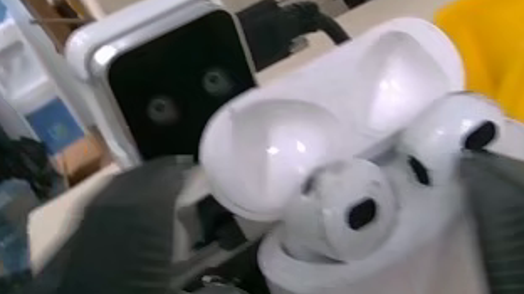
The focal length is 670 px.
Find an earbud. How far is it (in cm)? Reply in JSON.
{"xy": [345, 209], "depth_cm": 10.0}
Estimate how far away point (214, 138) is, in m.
0.113
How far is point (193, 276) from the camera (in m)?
0.170
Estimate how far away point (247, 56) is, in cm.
20.1
